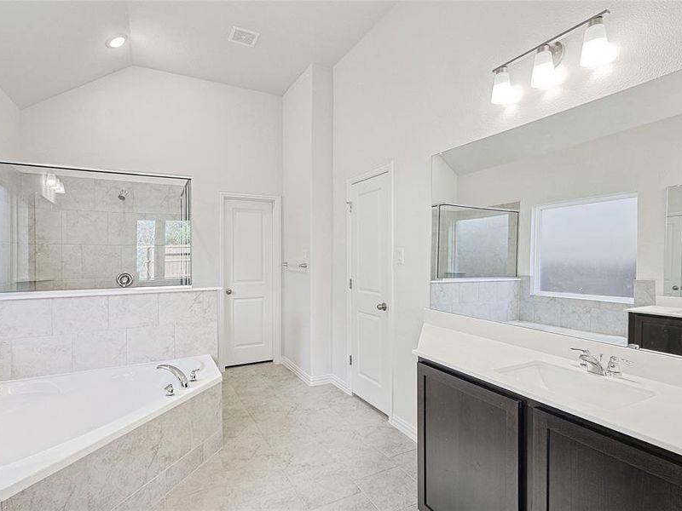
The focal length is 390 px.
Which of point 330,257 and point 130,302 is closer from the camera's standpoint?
point 130,302

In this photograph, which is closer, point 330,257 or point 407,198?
point 407,198

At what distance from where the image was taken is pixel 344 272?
376 cm

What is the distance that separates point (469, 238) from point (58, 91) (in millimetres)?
3960

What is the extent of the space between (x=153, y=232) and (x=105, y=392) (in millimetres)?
1295

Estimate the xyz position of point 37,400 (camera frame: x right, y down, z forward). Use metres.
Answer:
(-1.96, 0.94, 2.52)

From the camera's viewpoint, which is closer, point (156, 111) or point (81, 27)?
point (81, 27)

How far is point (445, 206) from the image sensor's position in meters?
2.49

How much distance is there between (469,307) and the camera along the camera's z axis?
7.55 feet

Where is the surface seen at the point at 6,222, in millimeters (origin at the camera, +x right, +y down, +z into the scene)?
(-2457, -242, 2862)

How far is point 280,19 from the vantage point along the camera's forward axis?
10.5 feet

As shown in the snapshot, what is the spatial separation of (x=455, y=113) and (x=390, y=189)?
0.79m

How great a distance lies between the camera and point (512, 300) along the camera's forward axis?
80.2 inches

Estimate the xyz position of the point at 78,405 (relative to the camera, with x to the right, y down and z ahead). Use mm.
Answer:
(-1731, 993, 2577)

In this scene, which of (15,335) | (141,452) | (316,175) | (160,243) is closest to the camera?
(141,452)

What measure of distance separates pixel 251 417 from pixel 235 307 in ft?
5.49

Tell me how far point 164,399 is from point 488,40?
2728 millimetres

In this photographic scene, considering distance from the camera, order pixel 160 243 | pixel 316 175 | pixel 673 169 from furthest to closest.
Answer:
pixel 316 175 → pixel 160 243 → pixel 673 169

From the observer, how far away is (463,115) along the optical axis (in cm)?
234

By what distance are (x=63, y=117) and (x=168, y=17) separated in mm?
1528

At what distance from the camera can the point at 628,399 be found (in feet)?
4.50

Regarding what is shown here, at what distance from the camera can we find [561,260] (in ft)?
6.01

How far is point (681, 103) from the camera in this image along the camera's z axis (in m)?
1.42
